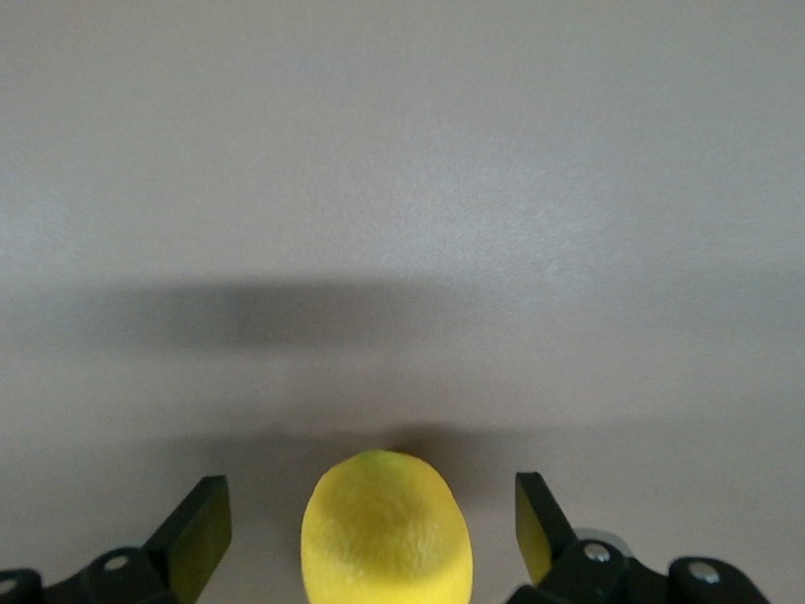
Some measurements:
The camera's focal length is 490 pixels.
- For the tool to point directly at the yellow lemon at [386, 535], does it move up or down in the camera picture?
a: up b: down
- b
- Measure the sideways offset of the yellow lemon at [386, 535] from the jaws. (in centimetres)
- Right 0.5 cm.
